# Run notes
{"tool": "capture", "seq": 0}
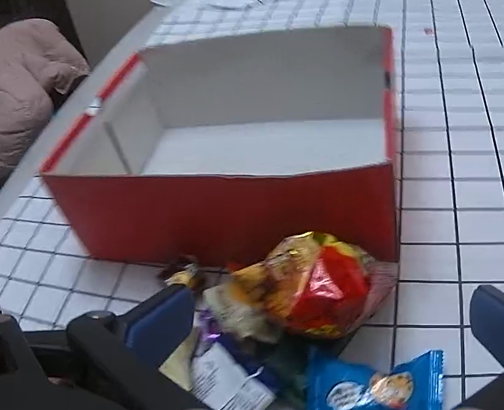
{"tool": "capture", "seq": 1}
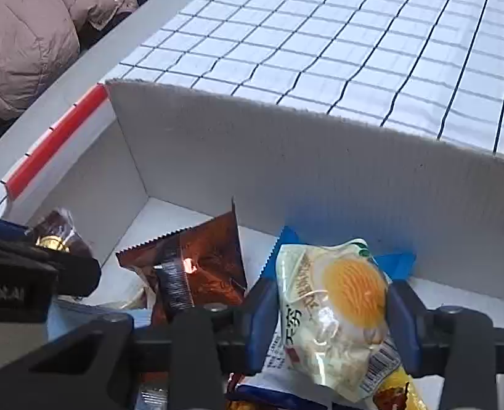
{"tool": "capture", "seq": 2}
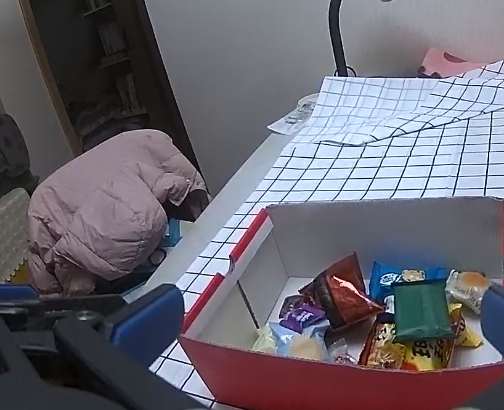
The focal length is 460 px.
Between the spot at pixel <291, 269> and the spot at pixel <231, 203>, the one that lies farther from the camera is the spot at pixel <231, 203>.
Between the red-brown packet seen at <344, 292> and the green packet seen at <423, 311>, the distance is 0.10 m.
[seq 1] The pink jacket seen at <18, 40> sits 0.82 m from the camera.
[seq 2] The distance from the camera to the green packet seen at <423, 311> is 0.37 m.
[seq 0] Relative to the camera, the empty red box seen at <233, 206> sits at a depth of 0.31 m.
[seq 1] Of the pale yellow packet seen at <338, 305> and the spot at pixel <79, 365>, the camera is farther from the pale yellow packet seen at <338, 305>.
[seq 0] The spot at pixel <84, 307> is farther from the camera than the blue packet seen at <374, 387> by 0.14 m.
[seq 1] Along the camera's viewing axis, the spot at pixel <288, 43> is 0.47 m out.
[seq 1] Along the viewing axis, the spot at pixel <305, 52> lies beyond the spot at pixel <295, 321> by 0.31 m.
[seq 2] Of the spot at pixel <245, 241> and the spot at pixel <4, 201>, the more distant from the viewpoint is the spot at pixel <4, 201>.
